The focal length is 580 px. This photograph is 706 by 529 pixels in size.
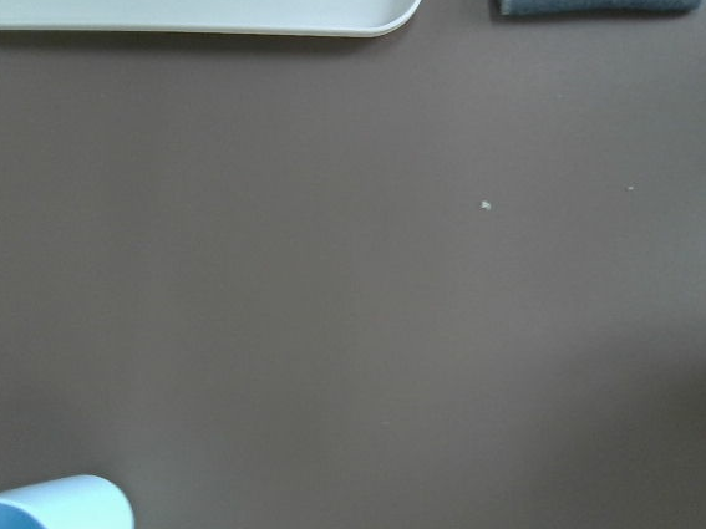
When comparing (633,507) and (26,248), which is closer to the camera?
(633,507)

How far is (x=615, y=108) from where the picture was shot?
33.3cm

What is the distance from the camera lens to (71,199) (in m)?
0.350

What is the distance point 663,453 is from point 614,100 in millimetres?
203

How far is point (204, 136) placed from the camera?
0.348 m

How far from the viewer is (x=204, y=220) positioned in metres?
0.343

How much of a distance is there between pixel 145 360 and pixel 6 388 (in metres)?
0.082

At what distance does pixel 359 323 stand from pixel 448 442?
0.083 m

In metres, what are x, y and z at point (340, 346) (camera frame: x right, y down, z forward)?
(-0.007, 0.047, 0.330)

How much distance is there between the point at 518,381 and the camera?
32.1 cm

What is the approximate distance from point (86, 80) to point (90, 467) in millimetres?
230

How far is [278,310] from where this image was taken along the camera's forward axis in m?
0.334

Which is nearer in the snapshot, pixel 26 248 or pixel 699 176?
pixel 699 176

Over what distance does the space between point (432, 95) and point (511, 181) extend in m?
0.070

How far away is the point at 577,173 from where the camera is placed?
0.331 metres

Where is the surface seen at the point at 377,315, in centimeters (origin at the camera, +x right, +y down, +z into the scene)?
(1.4, 2.9, 33.0)

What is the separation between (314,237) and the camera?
33.7 cm

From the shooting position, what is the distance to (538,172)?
1.091 ft

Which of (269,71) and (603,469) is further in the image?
(269,71)

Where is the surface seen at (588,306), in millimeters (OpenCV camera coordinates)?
(133, 24, 323)

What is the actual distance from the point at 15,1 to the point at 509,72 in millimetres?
312
